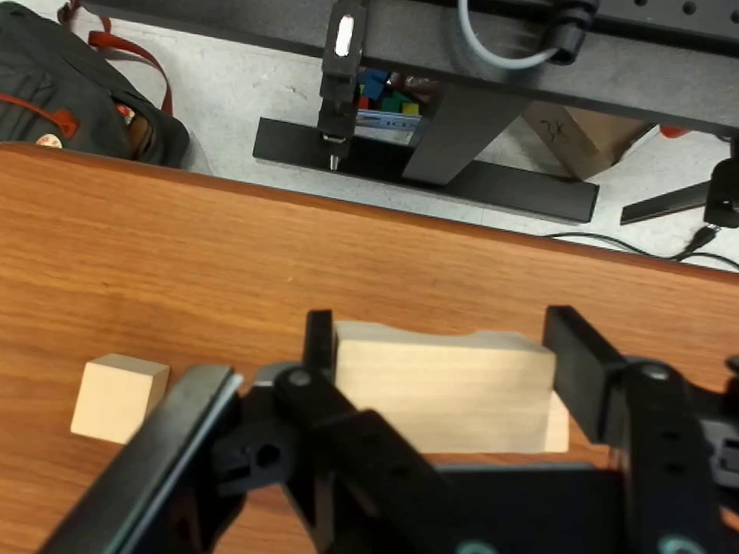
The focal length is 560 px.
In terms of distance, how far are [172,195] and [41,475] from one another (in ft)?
0.478

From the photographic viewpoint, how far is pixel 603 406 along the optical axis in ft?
0.438

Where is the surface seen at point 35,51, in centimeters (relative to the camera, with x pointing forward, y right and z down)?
(84.4, -50.9, -34.5)

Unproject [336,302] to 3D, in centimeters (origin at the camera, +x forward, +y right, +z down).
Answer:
(26.5, -1.6, 1.2)

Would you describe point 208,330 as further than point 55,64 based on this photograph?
No

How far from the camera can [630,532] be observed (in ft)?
0.244

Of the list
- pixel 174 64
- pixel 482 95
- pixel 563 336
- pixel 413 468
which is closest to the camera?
pixel 413 468

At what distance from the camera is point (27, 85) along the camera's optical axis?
82.5 cm

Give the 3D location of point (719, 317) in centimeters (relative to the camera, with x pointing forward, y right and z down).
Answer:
(27.1, 16.4, 1.9)

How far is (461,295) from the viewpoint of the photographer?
26.7 cm

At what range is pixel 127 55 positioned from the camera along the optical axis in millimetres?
996

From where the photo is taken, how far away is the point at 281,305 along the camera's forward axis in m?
0.264

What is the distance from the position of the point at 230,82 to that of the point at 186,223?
0.832 m

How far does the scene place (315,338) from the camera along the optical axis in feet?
0.465

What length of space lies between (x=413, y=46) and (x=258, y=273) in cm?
14.8

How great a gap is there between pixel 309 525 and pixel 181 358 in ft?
0.561

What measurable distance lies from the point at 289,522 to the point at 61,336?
0.138 metres

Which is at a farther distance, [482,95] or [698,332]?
[482,95]

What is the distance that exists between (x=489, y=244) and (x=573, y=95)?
0.341ft

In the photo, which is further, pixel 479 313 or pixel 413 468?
pixel 479 313

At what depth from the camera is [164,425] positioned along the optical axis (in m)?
0.103

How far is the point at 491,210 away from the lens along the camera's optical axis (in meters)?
1.015

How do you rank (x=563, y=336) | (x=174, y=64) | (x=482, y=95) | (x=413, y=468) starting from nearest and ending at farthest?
1. (x=413, y=468)
2. (x=563, y=336)
3. (x=482, y=95)
4. (x=174, y=64)
